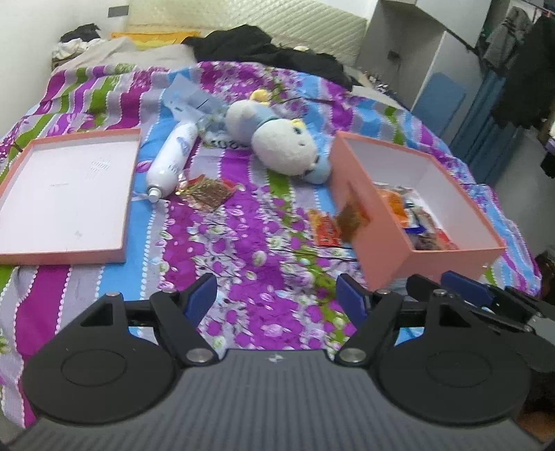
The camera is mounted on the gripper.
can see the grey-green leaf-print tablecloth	No
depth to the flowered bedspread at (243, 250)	36.9 centimetres
